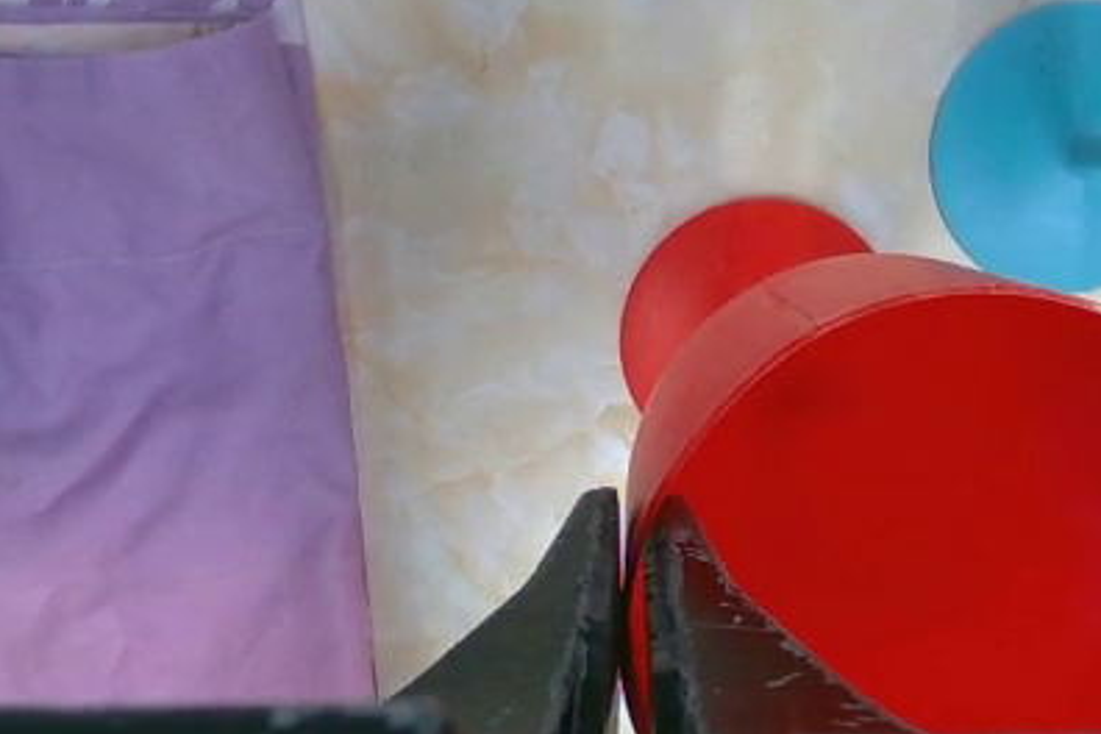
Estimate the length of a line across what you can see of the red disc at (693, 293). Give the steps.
Real size ≈ 6.1 cm
Edge pixels: (622, 343), (815, 208)
Size in the image = √((815 − 622)² + (343 − 208)²) = 236 px
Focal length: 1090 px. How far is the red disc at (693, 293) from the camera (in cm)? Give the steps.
Depth = focal length × real size ÷ size in the image = 1090 × 6.1 ÷ 236 = 28.2 cm
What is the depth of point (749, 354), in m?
0.129
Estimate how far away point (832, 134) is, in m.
0.279
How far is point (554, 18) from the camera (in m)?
0.270
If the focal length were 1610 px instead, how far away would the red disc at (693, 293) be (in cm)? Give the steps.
Depth = focal length × real size ÷ size in the image = 1610 × 6.1 ÷ 236 = 41.6 cm
